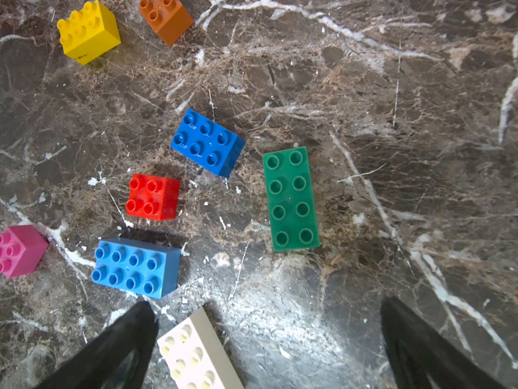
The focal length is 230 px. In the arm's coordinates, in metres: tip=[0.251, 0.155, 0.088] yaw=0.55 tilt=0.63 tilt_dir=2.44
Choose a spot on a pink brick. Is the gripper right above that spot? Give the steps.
Pink brick: at (16, 255)
Spot straight below the gripper: (294, 268)
Error right in the image ≈ -0.247 m
Error up in the image ≈ 0.003 m
Image right, in the arm's axes = (cos(yaw), sin(yaw)) = (cos(0.55), sin(0.55)) = (0.853, 0.523)
Image up, in the arm's axes = (-sin(yaw), cos(yaw)) = (-0.523, 0.853)
Move = error right * image right + error up * image up = -0.247 * (0.853, 0.523) + 0.003 * (-0.523, 0.853) = (-0.212, -0.127) m
Target = tip + move = (0.251, 0.155) + (-0.212, -0.127) = (0.039, 0.028) m
Length of the move = sqrt((-0.212)^2 + (-0.127)^2) = 0.247 m
Lined up (within 0.02 m)? 0.247 >= 0.02, so no
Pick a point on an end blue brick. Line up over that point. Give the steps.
End blue brick: at (210, 145)
Spot straight below the gripper: (294, 268)
Error right in the image ≈ -0.061 m
Error up in the image ≈ 0.086 m
Image right, in the arm's axes = (cos(yaw), sin(yaw)) = (cos(0.55), sin(0.55)) = (0.853, 0.523)
Image up, in the arm's axes = (-sin(yaw), cos(yaw)) = (-0.523, 0.853)
Move = error right * image right + error up * image up = -0.061 * (0.853, 0.523) + 0.086 * (-0.523, 0.853) = (-0.097, 0.041) m
Target = tip + move = (0.251, 0.155) + (-0.097, 0.041) = (0.154, 0.196) m
Length of the move = sqrt((-0.097)^2 + 0.041^2) = 0.105 m
Lined up before moving (within 0.02 m)? 0.105 >= 0.02, so no
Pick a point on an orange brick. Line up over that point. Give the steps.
Orange brick: at (163, 11)
Spot straight below the gripper: (294, 268)
Error right in the image ≈ -0.107 m
Error up in the image ≈ 0.196 m
Image right, in the arm's axes = (cos(yaw), sin(yaw)) = (cos(0.55), sin(0.55)) = (0.853, 0.523)
Image up, in the arm's axes = (-sin(yaw), cos(yaw)) = (-0.523, 0.853)
Move = error right * image right + error up * image up = -0.107 * (0.853, 0.523) + 0.196 * (-0.523, 0.853) = (-0.194, 0.111) m
Target = tip + move = (0.251, 0.155) + (-0.194, 0.111) = (0.057, 0.266) m
Length of the move = sqrt((-0.194)^2 + 0.111^2) = 0.224 m
Lined up before moving (within 0.02 m)? 0.224 >= 0.02, so no
